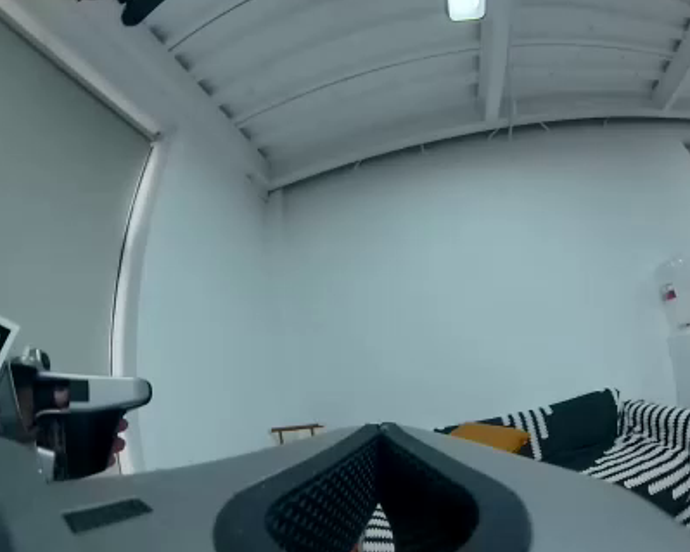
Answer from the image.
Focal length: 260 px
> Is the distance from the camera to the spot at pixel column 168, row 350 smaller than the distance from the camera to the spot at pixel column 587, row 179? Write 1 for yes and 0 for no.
1
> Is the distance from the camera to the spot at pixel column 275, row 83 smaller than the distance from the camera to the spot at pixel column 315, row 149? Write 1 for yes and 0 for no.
1
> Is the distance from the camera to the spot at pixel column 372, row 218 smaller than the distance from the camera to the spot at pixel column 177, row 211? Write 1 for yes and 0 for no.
0
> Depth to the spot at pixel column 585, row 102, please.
~1.46 m.
